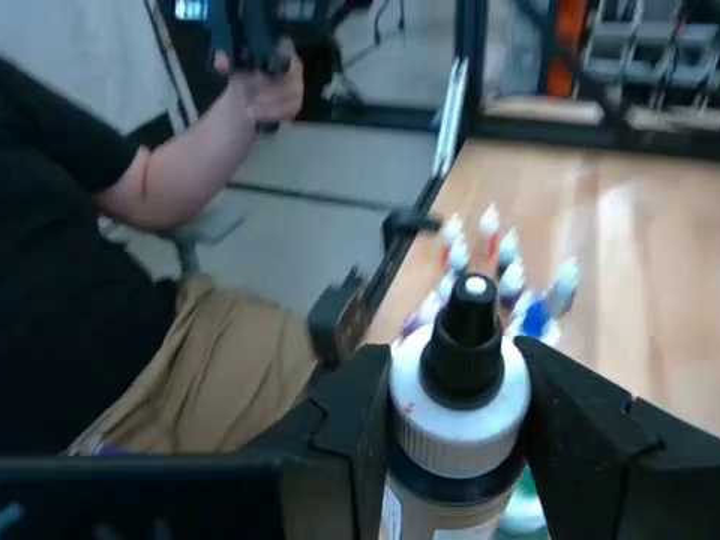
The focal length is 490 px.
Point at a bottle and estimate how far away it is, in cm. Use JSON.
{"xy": [458, 387], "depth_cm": 8.5}
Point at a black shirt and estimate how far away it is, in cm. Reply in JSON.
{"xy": [48, 312], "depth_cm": 49.4}
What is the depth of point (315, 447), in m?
0.060
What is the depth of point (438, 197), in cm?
57.6
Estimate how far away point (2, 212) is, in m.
0.480
